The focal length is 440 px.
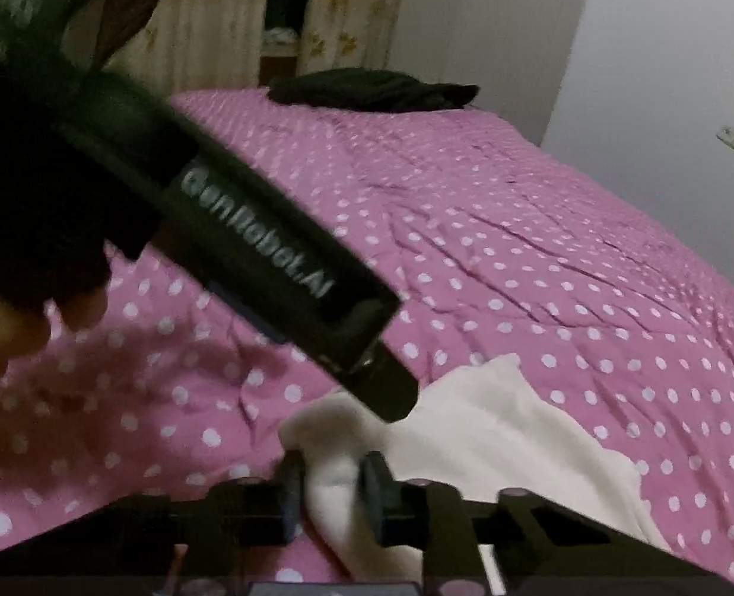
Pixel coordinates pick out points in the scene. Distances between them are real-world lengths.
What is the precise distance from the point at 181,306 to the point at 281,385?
0.082 metres

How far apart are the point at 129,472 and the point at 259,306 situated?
0.431 ft

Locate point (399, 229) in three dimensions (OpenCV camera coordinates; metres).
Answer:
(0.027, -0.056, 0.357)

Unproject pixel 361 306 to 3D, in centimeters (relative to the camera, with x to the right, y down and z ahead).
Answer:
(-0.1, 0.2, 9.2)

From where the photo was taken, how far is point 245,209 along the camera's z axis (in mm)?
78

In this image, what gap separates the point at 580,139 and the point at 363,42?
1.156 m

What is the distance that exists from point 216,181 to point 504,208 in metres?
0.428

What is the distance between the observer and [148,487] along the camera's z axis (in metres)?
0.158

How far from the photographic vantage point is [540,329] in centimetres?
27.6

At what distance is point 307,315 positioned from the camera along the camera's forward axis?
8.9 centimetres

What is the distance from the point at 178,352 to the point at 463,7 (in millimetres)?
2048

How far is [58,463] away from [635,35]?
7.491 feet

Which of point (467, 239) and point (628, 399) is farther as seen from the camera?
point (467, 239)

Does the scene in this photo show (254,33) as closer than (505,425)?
No

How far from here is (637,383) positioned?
0.247 meters

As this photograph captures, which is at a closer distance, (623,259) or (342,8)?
(623,259)

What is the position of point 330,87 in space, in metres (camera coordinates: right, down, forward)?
(-0.083, -0.544, 1.039)

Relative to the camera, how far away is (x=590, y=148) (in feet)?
5.996

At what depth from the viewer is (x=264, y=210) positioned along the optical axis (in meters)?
0.079

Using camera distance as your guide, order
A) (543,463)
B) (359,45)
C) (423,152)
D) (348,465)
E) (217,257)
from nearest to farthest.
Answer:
(217,257) < (348,465) < (543,463) < (423,152) < (359,45)

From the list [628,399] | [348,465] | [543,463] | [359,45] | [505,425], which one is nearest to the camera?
[348,465]

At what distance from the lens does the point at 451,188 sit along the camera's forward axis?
18.55 inches

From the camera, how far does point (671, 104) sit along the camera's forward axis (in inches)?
56.81
